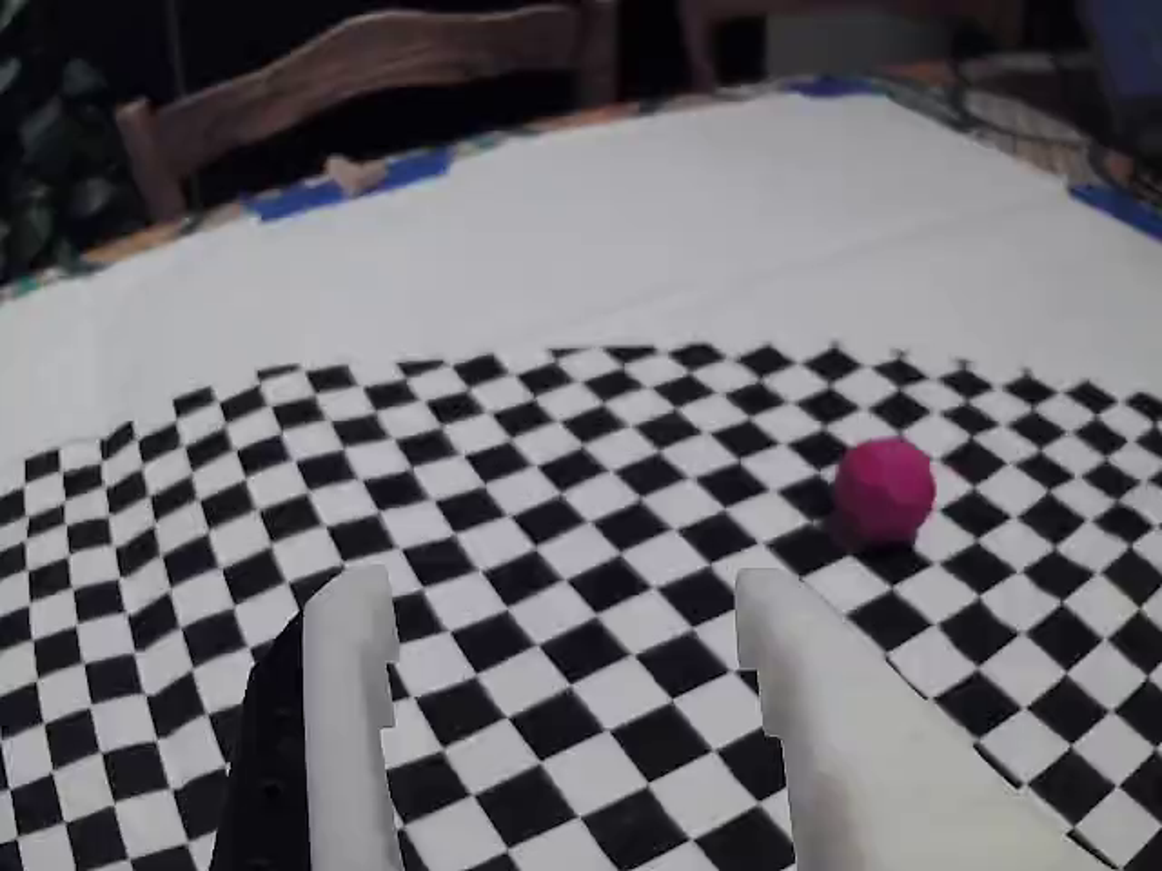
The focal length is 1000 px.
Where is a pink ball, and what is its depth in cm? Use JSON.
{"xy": [885, 485], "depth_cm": 29.8}
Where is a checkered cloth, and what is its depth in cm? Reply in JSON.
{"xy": [563, 507], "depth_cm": 33.6}
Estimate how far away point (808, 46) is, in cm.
146.2
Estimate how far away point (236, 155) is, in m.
0.653
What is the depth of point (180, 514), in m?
0.327
